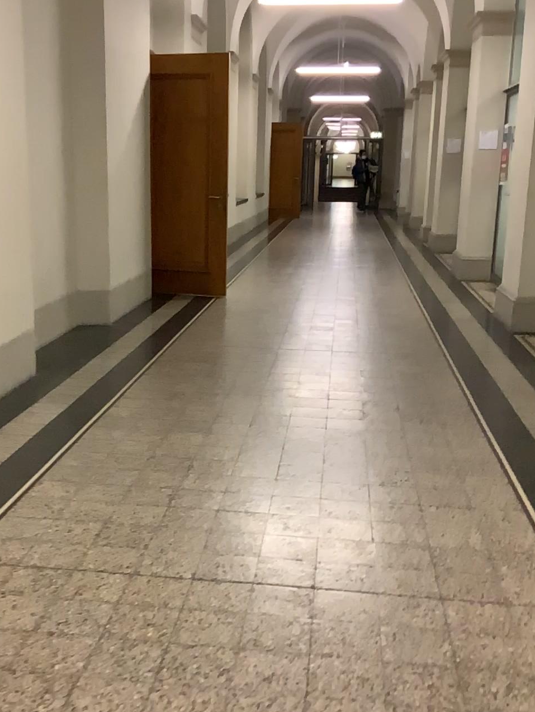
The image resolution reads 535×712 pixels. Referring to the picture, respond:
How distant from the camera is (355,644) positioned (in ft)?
8.33

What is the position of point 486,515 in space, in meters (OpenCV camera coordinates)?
(0.86, 0.63, 3.53)

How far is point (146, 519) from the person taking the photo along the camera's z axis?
3.36 meters

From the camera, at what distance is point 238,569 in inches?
117

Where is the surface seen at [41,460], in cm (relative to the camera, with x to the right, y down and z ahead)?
(-101, 47, 393)

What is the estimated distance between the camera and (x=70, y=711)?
2159mm

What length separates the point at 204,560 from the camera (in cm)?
303

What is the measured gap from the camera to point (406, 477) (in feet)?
12.9

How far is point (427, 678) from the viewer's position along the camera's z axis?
2.38 metres

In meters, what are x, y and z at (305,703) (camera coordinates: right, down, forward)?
(0.10, 0.88, 2.25)

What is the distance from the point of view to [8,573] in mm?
2862

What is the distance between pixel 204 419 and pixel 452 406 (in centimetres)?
141

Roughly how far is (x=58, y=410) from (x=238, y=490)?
139 centimetres

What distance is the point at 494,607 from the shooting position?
110 inches
